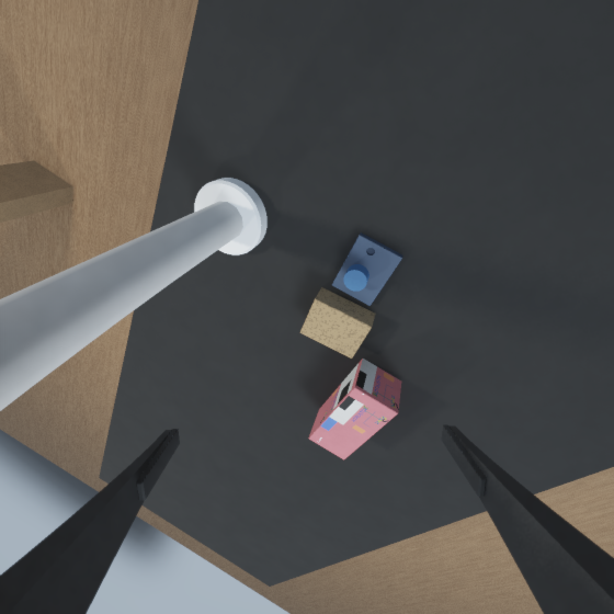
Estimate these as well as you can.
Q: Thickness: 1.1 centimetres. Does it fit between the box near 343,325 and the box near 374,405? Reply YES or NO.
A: YES
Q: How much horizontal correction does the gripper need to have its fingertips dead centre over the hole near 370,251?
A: 3.1 centimetres
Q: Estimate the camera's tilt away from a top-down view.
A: 37 deg
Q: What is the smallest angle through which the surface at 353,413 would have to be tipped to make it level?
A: 0 deg
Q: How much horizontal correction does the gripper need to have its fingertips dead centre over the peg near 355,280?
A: 6.4 centimetres
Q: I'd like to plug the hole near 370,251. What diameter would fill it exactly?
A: 1.0 centimetres
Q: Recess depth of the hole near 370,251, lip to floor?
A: 0.5 centimetres
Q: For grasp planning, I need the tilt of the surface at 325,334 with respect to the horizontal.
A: 0 deg
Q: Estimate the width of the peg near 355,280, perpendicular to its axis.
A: 2.7 centimetres
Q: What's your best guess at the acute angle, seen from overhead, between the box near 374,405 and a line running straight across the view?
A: 65 deg
